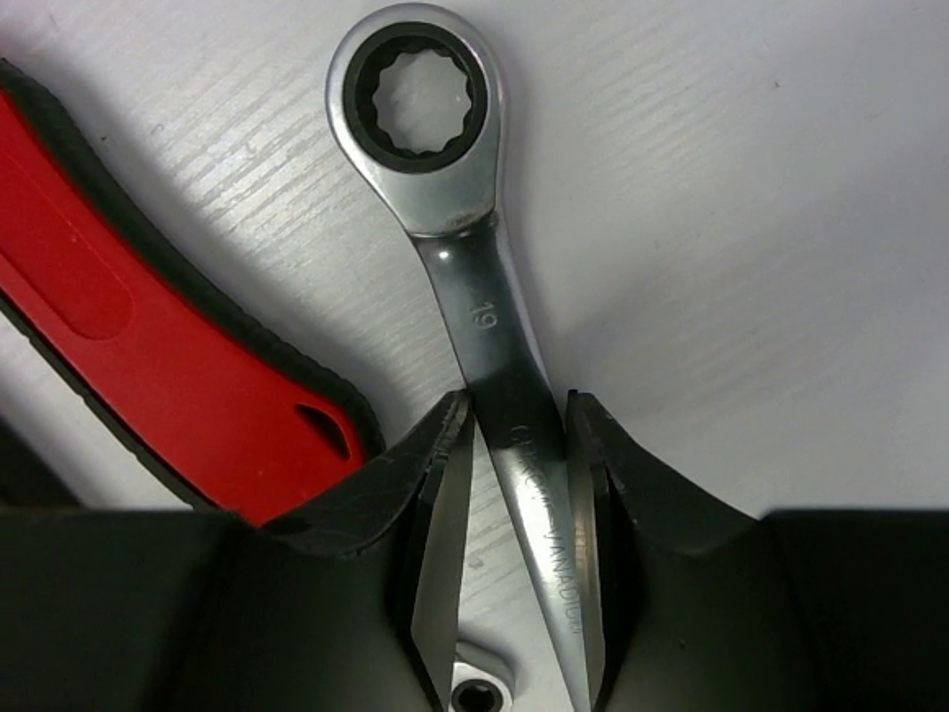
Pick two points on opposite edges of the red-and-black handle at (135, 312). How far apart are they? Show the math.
True span ≈ 3.2 cm
Edge pixels: (69, 381), (186, 260)
Span in pixels = √((186 − 69)² + (381 − 260)²) = 168 px
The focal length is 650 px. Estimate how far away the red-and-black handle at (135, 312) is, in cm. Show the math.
Distance = focal length × true span ÷ span in pixels = 650 × 3.2 ÷ 168 = 12.4 cm
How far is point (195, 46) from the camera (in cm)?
13.1
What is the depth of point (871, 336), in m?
0.142
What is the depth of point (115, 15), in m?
0.130
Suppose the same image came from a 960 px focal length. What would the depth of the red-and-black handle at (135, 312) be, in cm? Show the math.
Distance = focal length × true span ÷ span in pixels = 960 × 3.2 ÷ 168 = 18.3 cm
